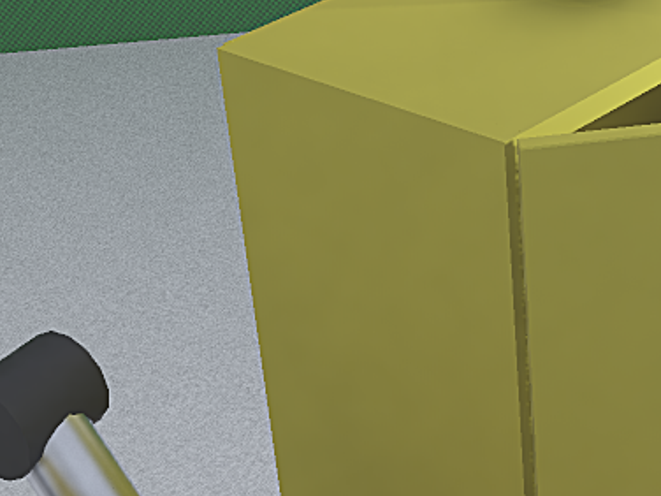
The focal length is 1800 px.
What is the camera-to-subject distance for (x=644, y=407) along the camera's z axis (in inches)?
41.99

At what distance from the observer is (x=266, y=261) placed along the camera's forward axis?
1208 mm

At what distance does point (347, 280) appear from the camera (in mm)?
1150

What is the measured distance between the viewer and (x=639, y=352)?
3.439 feet

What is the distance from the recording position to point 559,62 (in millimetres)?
1081

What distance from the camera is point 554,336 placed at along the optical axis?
3.413ft

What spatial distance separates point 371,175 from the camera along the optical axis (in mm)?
1088

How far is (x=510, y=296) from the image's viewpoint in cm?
103.8
